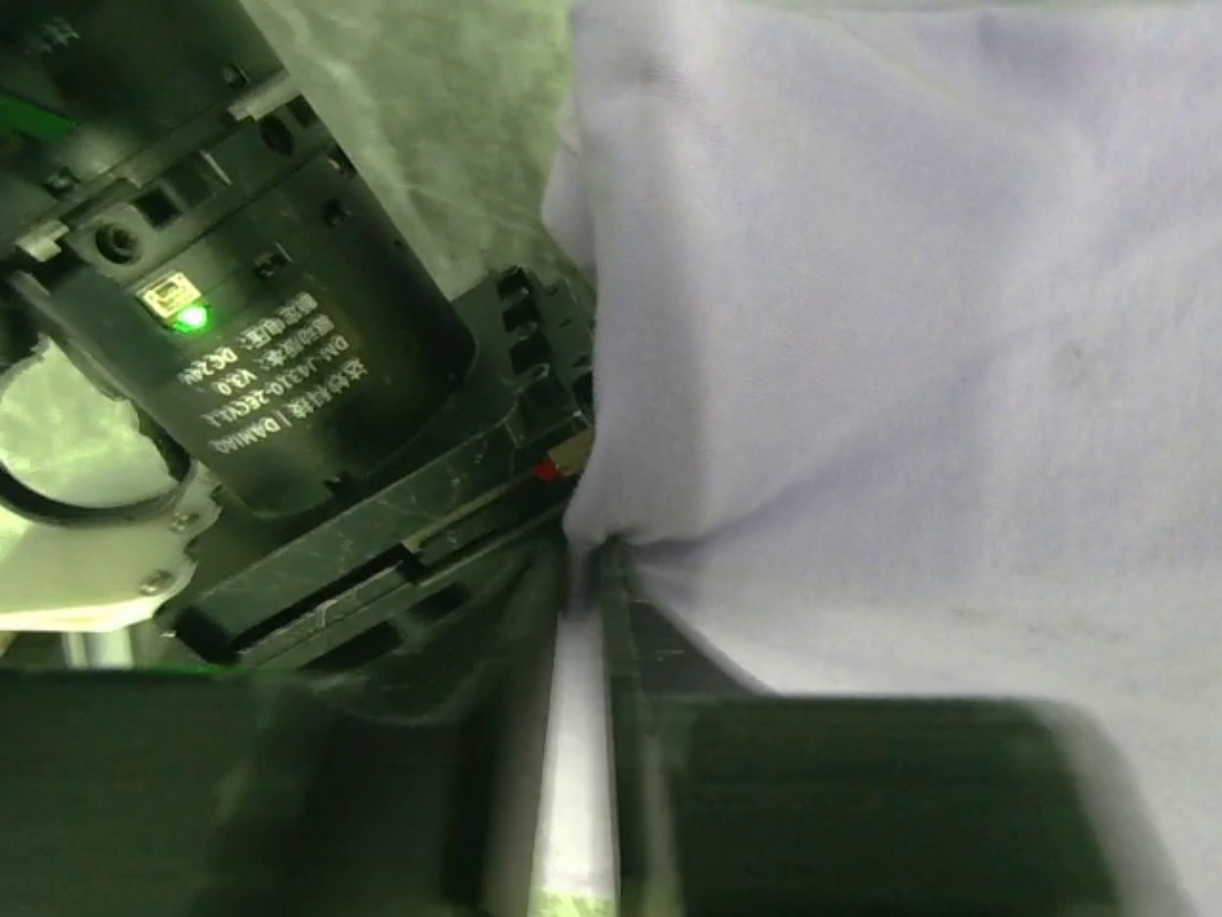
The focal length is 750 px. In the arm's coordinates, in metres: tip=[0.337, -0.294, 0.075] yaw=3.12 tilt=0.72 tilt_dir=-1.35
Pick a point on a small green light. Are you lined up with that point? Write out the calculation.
Small green light: pixel (193, 319)
Spot straight below the gripper: (578, 552)
Gap right in the picture ≈ -0.050 m
Gap up in the picture ≈ 0.046 m
Picture right, in the arm's axes = (cos(yaw), sin(yaw)) = (cos(3.12), sin(3.12)) = (-1.000, 0.022)
Picture up, in the arm's axes = (-sin(yaw), cos(yaw)) = (-0.022, -1.000)
Move = gap right × picture right + gap up × picture up = -0.050 × (-1.000, 0.022) + 0.046 × (-0.022, -1.000) = (0.049, -0.047) m
Target = tip + move = (0.337, -0.294) + (0.049, -0.047) = (0.386, -0.341) m
Length of the move = √(0.049² + (-0.047)²) = 0.068 m
Lined up (within 0.02 m)? 0.068 ≥ 0.02, so no
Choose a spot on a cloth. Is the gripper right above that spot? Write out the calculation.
Cloth: pixel (902, 243)
Spot straight below the gripper: (578, 552)
Gap right in the picture ≈ 0.064 m
Gap up in the picture ≈ 0.063 m
Picture right, in the arm's axes = (cos(yaw), sin(yaw)) = (cos(3.12), sin(3.12)) = (-1.000, 0.022)
Picture up, in the arm's axes = (-sin(yaw), cos(yaw)) = (-0.022, -1.000)
Move = gap right × picture right + gap up × picture up = 0.064 × (-1.000, 0.022) + 0.063 × (-0.022, -1.000) = (-0.065, -0.062) m
Target = tip + move = (0.337, -0.294) + (-0.065, -0.062) = (0.272, -0.356) m
Length of the move = √((-0.065)² + (-0.062)²) = 0.090 m
Lined up (within 0.02 m)? 0.090 ≥ 0.02, so no
